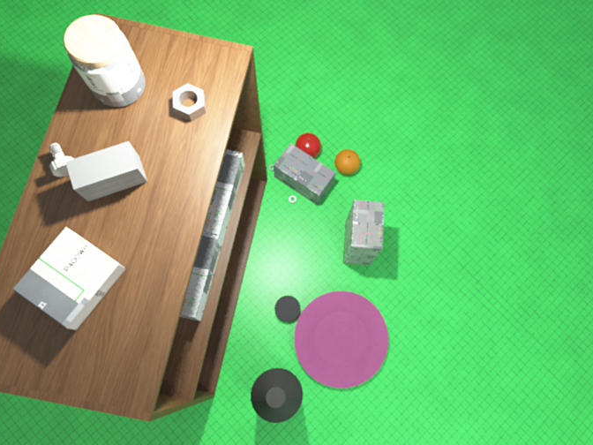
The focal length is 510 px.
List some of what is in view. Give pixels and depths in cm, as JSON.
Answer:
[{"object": "block", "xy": [106, 171], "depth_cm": 61.7}, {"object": "cap", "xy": [287, 308], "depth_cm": 112.0}, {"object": "box", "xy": [304, 174], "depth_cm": 114.5}, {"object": "bottle", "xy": [276, 395], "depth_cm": 79.2}]

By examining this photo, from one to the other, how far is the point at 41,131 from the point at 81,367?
2.712ft

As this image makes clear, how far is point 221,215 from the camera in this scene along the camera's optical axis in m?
0.86

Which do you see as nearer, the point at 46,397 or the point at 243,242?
the point at 46,397

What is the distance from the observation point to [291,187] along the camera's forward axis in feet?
3.96

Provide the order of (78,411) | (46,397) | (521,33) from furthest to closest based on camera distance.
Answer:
1. (521,33)
2. (78,411)
3. (46,397)

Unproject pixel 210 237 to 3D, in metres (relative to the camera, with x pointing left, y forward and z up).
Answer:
(0.140, 0.849, -0.024)

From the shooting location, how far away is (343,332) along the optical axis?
3.674ft

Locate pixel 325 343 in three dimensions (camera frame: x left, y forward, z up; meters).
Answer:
(-0.063, 1.113, -0.264)

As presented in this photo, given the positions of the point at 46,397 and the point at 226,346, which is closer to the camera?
the point at 46,397

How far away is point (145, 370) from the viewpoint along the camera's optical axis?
1.965 feet

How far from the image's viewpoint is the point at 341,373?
1.09 meters

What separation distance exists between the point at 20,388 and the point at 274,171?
2.332 feet

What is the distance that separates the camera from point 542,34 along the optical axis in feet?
4.42

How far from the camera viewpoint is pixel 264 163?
3.624 feet

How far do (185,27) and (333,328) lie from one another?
839 mm

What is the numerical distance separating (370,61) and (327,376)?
78.7cm

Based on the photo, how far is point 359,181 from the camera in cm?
122.2
